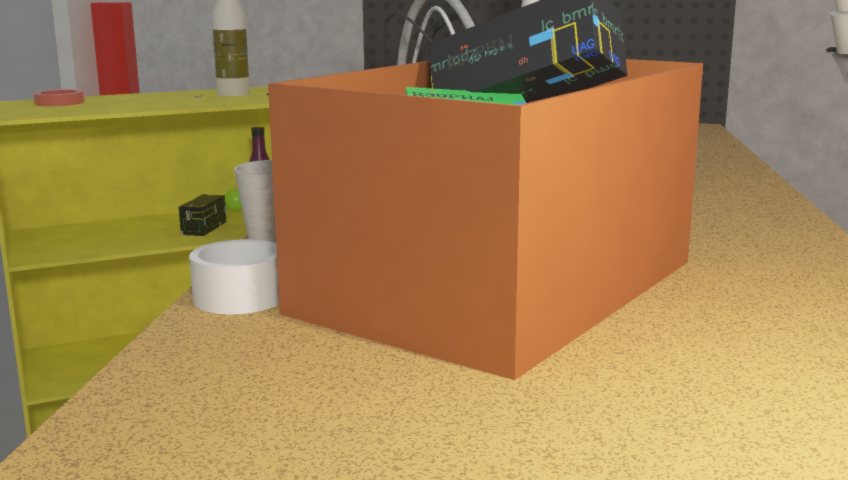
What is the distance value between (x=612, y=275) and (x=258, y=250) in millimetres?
359

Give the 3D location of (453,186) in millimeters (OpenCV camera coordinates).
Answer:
(23, -42, 745)

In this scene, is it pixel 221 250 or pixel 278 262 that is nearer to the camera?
pixel 278 262

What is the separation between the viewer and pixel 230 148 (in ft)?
7.72

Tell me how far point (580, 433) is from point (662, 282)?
0.36 m

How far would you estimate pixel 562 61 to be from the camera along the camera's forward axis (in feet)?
2.93

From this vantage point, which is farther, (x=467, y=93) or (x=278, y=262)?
(x=467, y=93)

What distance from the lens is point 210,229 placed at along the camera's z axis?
2160 mm

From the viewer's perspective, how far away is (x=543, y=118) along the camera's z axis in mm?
724

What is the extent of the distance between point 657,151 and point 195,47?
4.41 m

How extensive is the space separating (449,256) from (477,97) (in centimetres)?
23.1

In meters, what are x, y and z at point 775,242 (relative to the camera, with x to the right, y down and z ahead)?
(0.421, 0.003, 1.124)

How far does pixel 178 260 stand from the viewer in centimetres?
237.2

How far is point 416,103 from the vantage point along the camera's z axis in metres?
0.75

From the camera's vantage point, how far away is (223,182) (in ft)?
7.77

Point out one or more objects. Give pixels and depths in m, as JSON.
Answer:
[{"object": "box", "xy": [534, 51], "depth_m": 0.914}]

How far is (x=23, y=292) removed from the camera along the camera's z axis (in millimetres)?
2238
